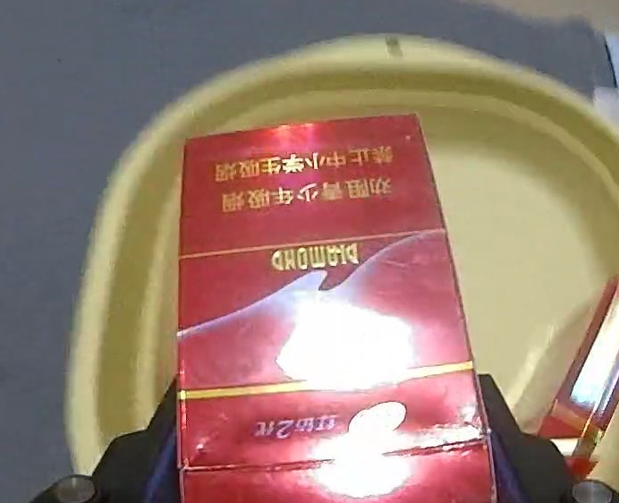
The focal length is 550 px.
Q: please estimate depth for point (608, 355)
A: The depth is 6.9 in.
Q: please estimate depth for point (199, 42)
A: The depth is 12.7 in.
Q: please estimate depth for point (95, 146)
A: The depth is 11.0 in.
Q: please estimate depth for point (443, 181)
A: The depth is 10.3 in.
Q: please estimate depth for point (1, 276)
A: The depth is 9.5 in.
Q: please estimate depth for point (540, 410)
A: The depth is 8.0 in.
